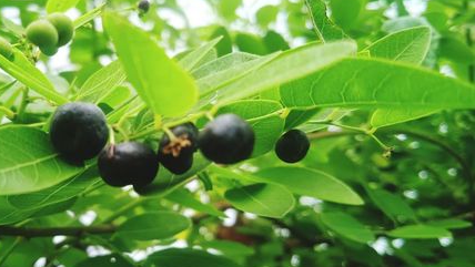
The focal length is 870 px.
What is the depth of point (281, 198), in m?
0.162
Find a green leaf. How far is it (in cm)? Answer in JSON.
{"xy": [8, 163], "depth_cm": 12.1}
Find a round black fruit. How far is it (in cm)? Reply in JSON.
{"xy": [128, 164], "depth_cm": 12.5}
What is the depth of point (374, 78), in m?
0.122
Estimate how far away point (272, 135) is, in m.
0.145
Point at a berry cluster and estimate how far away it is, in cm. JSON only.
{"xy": [172, 149], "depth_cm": 12.6}
